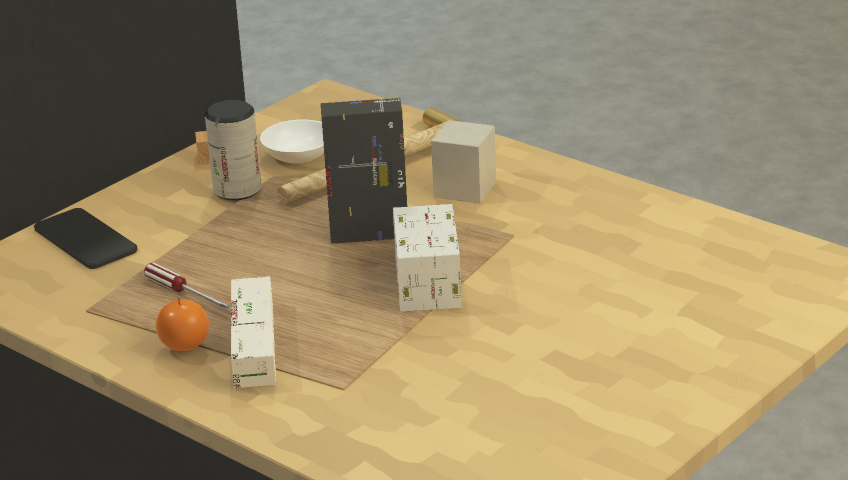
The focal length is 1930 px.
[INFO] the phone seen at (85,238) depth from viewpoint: 2.51m
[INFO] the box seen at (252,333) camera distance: 2.22m
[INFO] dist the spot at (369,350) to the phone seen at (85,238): 0.47m
